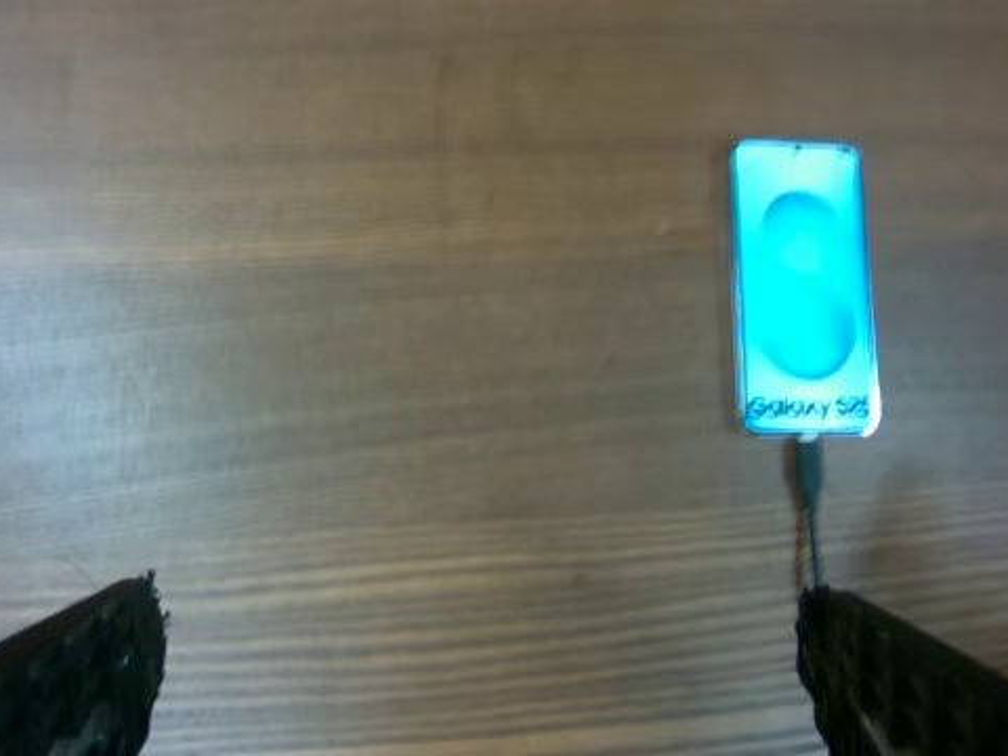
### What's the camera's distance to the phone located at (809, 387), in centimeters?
Depth: 32.6 centimeters.

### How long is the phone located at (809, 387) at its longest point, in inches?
Somewhere around 5.7 inches.

